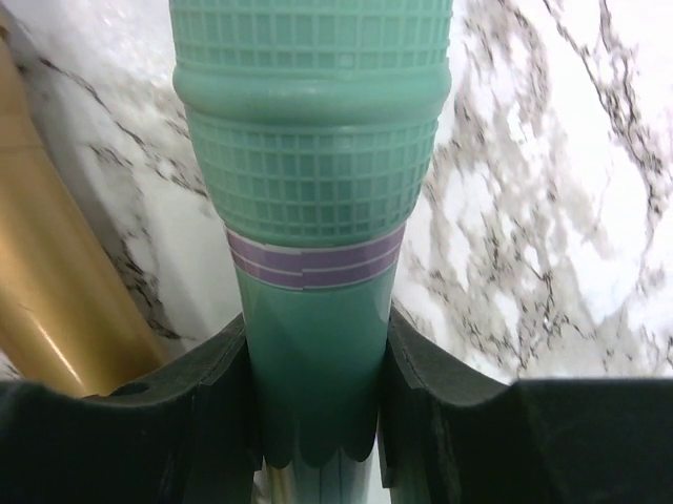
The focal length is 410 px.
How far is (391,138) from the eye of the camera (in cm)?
6.7

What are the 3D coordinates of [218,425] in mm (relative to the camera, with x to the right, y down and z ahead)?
(-22, 31, 74)

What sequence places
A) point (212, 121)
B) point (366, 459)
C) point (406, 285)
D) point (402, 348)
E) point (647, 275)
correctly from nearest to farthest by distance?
point (212, 121)
point (402, 348)
point (366, 459)
point (406, 285)
point (647, 275)

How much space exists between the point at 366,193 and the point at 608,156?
16.4 centimetres

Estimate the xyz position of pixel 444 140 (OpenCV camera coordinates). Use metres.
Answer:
(0.041, -0.045, 0.161)

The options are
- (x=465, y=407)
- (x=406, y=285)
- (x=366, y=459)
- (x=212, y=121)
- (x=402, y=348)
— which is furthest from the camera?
(x=406, y=285)

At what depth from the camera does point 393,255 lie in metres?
0.09

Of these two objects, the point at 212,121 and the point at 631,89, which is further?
the point at 631,89

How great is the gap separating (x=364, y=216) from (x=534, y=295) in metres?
0.14

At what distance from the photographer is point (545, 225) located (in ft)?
0.59

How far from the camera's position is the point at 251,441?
101mm

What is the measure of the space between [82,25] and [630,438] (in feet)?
0.53

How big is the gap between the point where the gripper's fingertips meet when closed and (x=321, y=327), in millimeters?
64

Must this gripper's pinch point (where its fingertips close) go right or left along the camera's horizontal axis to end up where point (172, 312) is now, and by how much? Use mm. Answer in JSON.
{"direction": "left", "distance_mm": 53}

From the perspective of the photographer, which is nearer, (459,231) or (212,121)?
(212,121)

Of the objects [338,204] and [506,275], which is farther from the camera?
[506,275]

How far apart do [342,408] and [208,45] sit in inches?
3.13

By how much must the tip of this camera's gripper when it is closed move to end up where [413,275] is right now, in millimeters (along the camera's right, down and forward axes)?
(36, -11, 19)

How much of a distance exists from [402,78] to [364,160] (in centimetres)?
1.4

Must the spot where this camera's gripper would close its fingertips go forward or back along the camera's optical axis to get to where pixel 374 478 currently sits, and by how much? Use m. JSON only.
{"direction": "forward", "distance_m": 0.032}

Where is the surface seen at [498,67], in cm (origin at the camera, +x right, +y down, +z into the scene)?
(6.3, -7.4, 16.2)

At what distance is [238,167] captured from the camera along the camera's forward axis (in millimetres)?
68

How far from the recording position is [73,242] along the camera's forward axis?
0.353ft

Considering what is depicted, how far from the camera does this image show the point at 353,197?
7.0 centimetres

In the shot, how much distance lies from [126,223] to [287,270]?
0.09 meters

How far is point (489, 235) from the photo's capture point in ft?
0.57

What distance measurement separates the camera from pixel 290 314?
0.08 meters
